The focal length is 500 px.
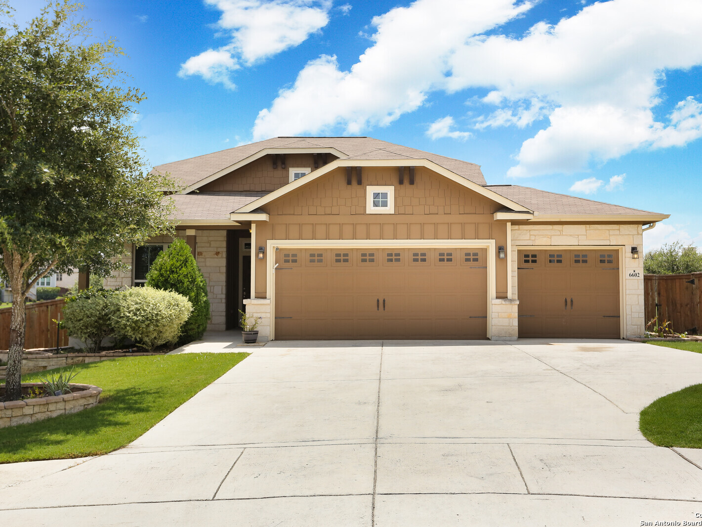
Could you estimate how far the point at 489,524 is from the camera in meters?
3.50

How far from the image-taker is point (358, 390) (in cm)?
737

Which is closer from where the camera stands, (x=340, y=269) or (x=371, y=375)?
(x=371, y=375)

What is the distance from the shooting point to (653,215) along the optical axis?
12.2m

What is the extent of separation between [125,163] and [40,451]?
412 centimetres

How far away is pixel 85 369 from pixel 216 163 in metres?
9.92

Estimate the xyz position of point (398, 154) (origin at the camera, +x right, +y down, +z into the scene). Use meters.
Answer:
(1.20, -2.71, 12.58)

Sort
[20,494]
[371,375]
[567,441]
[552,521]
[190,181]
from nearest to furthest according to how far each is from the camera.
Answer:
[552,521], [20,494], [567,441], [371,375], [190,181]

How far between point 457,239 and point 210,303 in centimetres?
696

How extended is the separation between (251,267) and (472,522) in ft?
31.3

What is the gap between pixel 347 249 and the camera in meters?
12.5

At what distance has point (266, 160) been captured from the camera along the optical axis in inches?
639

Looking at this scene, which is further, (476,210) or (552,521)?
(476,210)

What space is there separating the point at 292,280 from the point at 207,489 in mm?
8390

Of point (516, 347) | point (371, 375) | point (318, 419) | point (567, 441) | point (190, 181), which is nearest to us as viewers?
point (567, 441)

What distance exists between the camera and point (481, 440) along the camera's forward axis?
5.18 m

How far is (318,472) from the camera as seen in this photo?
4.48 metres

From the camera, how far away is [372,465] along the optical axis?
4.58 metres

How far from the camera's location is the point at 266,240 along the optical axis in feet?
40.5

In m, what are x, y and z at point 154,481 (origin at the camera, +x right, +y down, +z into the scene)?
(-1.73, 1.92, 4.45)

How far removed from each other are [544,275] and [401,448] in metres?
9.04

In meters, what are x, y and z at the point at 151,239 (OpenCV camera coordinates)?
(-5.40, -0.66, 13.64)

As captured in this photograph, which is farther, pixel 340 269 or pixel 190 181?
pixel 190 181
